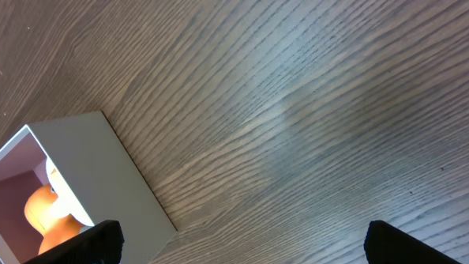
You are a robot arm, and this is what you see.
Can you tell me the distance from the gripper's fingers to the box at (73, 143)? Round it.
10 inches.
